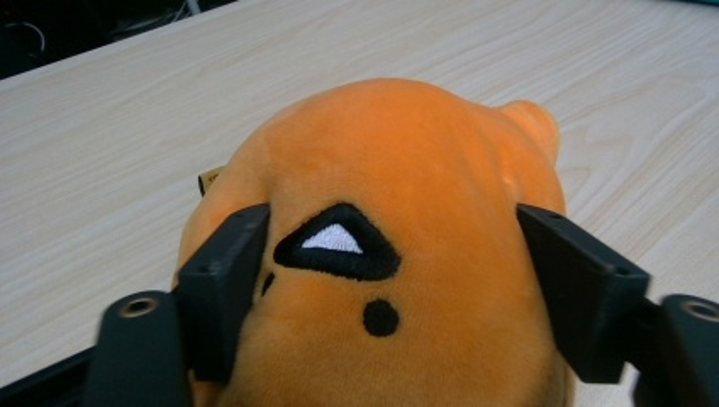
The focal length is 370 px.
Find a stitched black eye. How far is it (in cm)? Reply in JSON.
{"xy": [338, 246], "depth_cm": 7.8}
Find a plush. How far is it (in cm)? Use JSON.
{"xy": [397, 319], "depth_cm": 7.2}
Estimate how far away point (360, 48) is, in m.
0.304
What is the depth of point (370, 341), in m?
0.071
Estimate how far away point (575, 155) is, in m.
0.211
